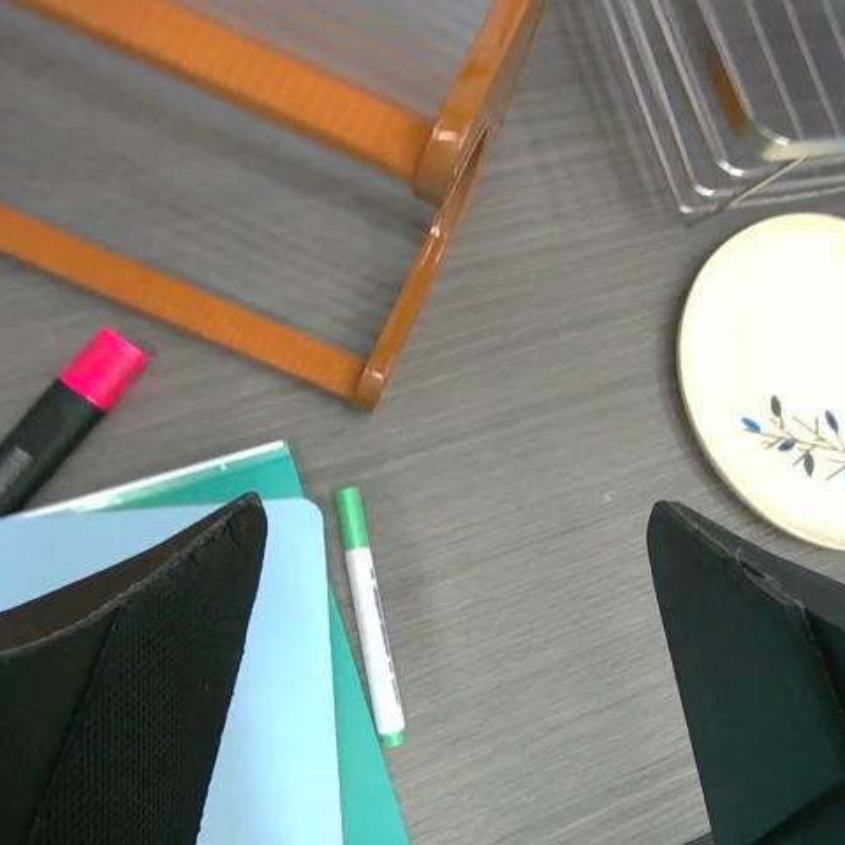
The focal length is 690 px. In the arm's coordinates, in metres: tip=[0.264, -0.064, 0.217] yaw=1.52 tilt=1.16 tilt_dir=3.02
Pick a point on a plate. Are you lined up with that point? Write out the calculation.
Plate: pixel (838, 391)
Going straight down, the gripper lands at: (397, 572)
Error right in the picture ≈ 0.256 m
Error up in the picture ≈ 0.107 m
Picture right, in the arm's axes = (cos(yaw), sin(yaw)) = (cos(1.52), sin(1.52)) = (0.051, 0.999)
Picture up, in the arm's axes = (-sin(yaw), cos(yaw)) = (-0.999, 0.051)
Move = error right * picture right + error up * picture up = 0.256 * (0.051, 0.999) + 0.107 * (-0.999, 0.051) = (-0.094, 0.261) m
Goal = tip + move = (0.264, -0.064) + (-0.094, 0.261) = (0.170, 0.197) m
Length of the move = sqrt((-0.094)^2 + 0.261^2) = 0.277 m
Lined up (within 0.02 m)? 0.277 >= 0.02, so no
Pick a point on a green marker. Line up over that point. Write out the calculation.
Green marker: pixel (349, 506)
Going straight down, the gripper lands at: (397, 572)
Error right in the picture ≈ -0.026 m
Error up in the picture ≈ 0.031 m
Picture right, in the arm's axes = (cos(yaw), sin(yaw)) = (cos(1.52), sin(1.52)) = (0.051, 0.999)
Picture up, in the arm's axes = (-sin(yaw), cos(yaw)) = (-0.999, 0.051)
Move = error right * picture right + error up * picture up = -0.026 * (0.051, 0.999) + 0.031 * (-0.999, 0.051) = (-0.032, -0.024) m
Goal = tip + move = (0.264, -0.064) + (-0.032, -0.024) = (0.232, -0.088) m
Length of the move = sqrt((-0.032)^2 + (-0.024)^2) = 0.040 m
Already lined up (within 0.02 m)? 0.040 >= 0.02, so no
